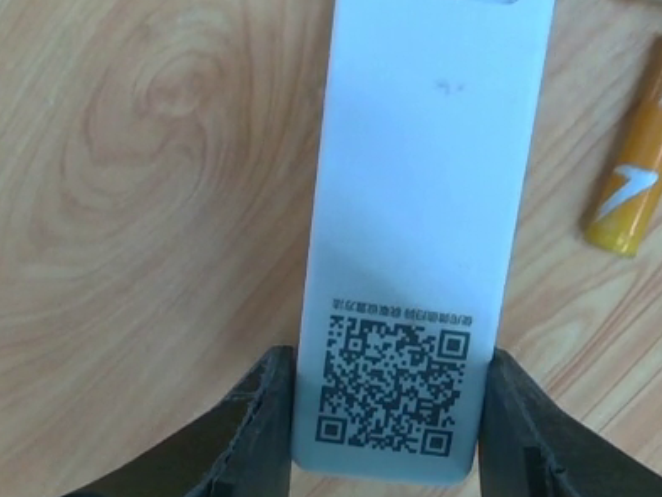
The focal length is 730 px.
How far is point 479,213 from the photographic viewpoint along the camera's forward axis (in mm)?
119

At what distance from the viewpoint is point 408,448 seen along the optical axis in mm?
92

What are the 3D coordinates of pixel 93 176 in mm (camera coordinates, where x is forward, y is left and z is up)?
(145, 45, 14)

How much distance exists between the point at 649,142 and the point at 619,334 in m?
0.042

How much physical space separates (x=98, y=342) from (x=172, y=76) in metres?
0.056

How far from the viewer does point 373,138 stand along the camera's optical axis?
118 mm

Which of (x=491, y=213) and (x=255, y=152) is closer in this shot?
(x=491, y=213)

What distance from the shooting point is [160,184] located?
145mm

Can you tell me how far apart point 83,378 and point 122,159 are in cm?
4.7

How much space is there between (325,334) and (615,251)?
0.060m

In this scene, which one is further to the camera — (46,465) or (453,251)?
(46,465)

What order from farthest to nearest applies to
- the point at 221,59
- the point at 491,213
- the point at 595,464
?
the point at 221,59 → the point at 491,213 → the point at 595,464

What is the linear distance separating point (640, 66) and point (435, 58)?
0.051 m

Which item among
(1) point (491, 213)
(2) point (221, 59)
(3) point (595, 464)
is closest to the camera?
(3) point (595, 464)

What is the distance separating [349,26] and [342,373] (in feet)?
0.189

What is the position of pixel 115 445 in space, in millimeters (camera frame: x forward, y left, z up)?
(158, 46, -42)

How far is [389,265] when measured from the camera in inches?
4.82

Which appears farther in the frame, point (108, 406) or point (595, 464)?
point (108, 406)

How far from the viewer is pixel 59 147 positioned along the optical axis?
0.473ft

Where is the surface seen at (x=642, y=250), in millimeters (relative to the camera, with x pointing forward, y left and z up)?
(147, -65, 0)

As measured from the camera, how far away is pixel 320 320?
12.6cm

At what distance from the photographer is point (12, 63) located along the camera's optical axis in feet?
0.462

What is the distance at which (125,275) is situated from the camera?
150 mm
